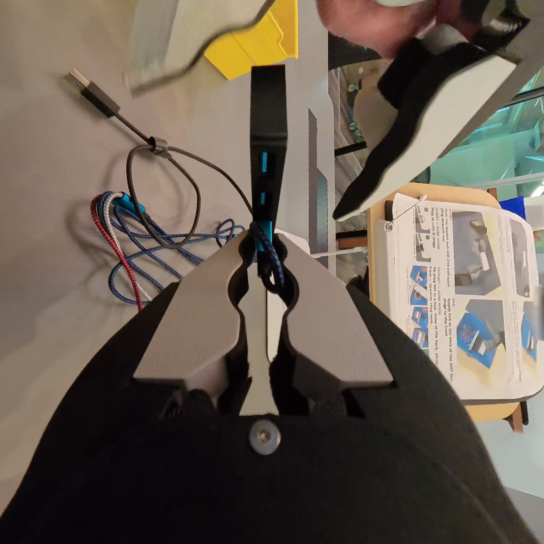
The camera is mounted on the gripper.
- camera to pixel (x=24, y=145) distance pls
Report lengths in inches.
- Looks like 6.6 inches.
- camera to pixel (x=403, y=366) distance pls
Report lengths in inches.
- Looks like 2.7 inches.
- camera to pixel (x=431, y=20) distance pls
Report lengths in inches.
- Looks like 4.3 inches.
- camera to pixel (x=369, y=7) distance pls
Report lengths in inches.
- Looks like 3.9 inches.
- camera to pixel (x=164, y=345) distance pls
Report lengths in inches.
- Looks like 2.8 inches.
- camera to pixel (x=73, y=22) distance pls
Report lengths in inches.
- Looks like 7.5 inches.
